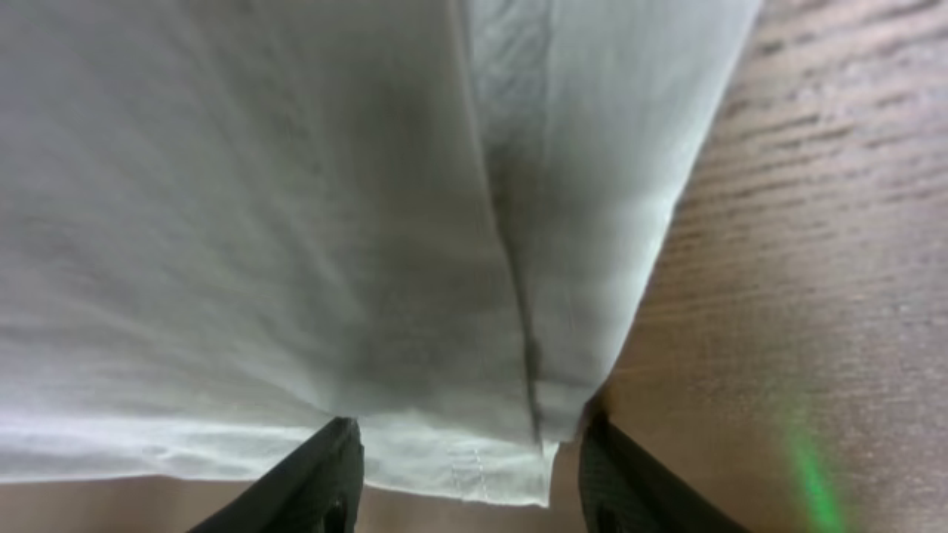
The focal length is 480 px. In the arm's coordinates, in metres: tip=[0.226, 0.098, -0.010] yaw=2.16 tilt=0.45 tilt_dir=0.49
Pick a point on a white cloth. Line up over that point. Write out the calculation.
White cloth: pixel (274, 274)
Going straight down, the gripper lands at: (469, 433)
Gap right in the image ≈ -0.026 m
Gap up in the image ≈ 0.045 m
Image right, in the arm's axes = (cos(yaw), sin(yaw)) = (cos(2.16), sin(2.16)) = (-0.556, 0.831)
Image up, in the arm's axes = (-sin(yaw), cos(yaw)) = (-0.831, -0.556)
Move = gap right × image right + gap up × image up = -0.026 × (-0.556, 0.831) + 0.045 × (-0.831, -0.556) = (-0.023, -0.047) m
Target = tip + move = (0.226, 0.098) + (-0.023, -0.047) = (0.203, 0.051) m
Distance to move = √((-0.023)² + (-0.047)²) = 0.052 m
Lined up already (within 0.02 m)? 0.052 ≥ 0.02, so no
